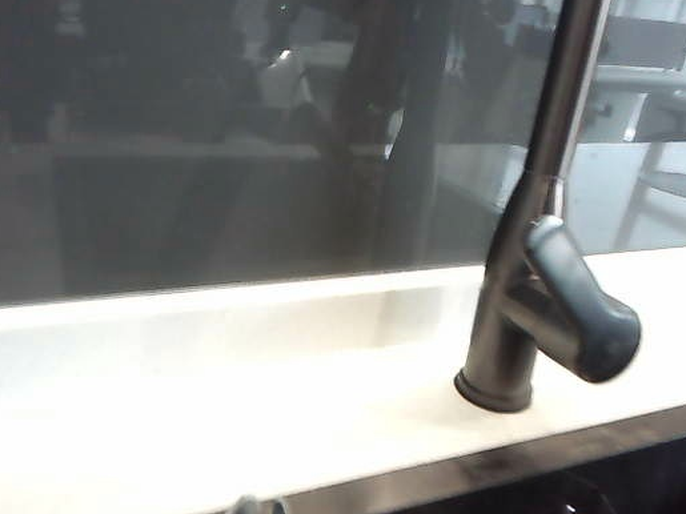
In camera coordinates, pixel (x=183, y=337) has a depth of 36 cm.
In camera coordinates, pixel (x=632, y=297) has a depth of 51 cm.
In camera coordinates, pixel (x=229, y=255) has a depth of 37 cm.
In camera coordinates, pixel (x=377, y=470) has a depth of 31 cm.
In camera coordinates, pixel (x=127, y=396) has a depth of 34 cm.
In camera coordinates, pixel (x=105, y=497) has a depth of 27 cm.
